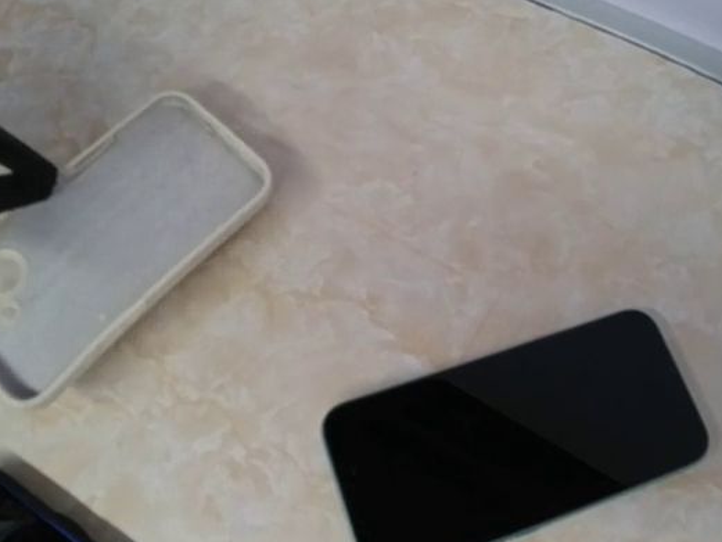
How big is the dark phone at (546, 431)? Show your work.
Actual span ≈ 14.5 cm
Edge pixels: (342, 498), (684, 386)
Apparent span = √((684 − 342)² + (498 − 386)²) = 360 px
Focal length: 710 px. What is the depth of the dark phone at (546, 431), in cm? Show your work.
Depth = focal length × actual span / apparent span = 710 × 14.5 / 360 = 28.6 cm
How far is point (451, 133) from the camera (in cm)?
34.5
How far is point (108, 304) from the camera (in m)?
0.30
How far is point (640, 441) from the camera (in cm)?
27.0
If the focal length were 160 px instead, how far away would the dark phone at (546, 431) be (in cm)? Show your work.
Depth = focal length × actual span / apparent span = 160 × 14.5 / 360 = 6.4 cm
